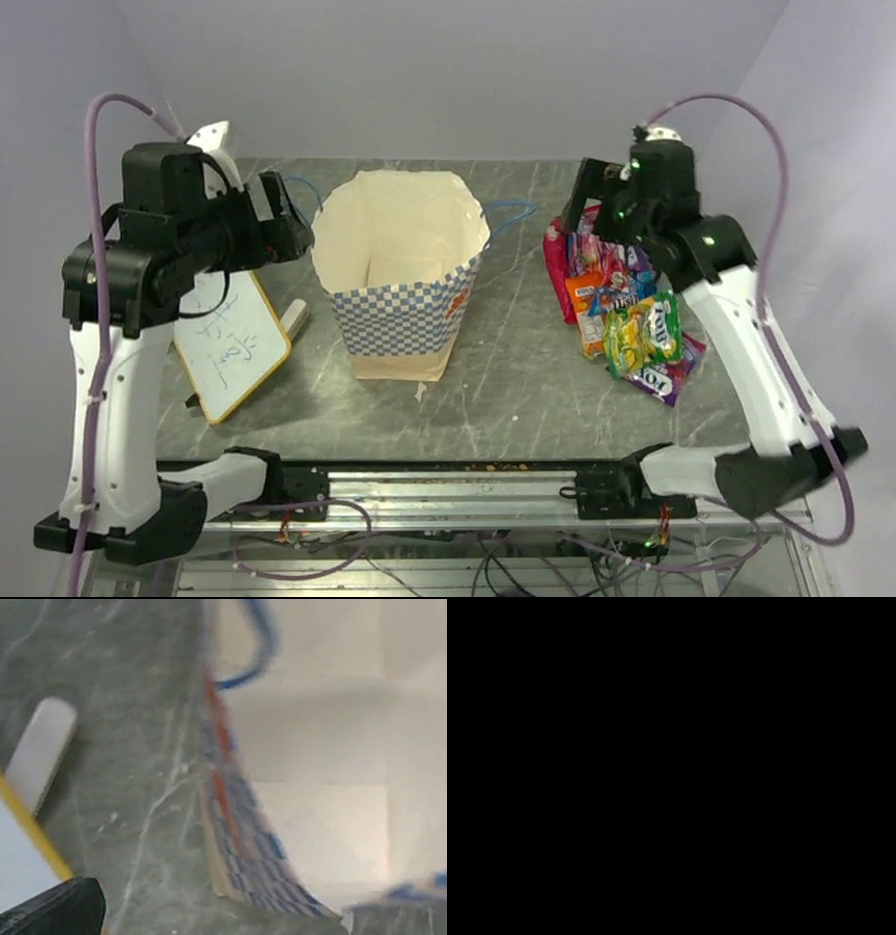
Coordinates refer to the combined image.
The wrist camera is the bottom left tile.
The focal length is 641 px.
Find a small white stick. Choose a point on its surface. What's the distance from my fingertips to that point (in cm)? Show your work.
Where the fingertips would meet: pixel (309, 897), depth ~ 14.9 cm
Small white stick: pixel (41, 752), depth ~ 44.3 cm
Forward = object depth - fingertip depth = 44.3 - 14.9 = 29.4 cm
Right of the fingertips ~ -18.3 cm
Down from the fingertips ~ -6.3 cm
Distance = sqrt(forward**2 + right**2 + down**2) = sqrt(29.4**2 + (-18.3)**2 + (-6.3)**2) = 35.2 cm
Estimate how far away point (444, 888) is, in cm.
27.9
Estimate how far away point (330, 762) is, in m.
0.553
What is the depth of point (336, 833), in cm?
55.2
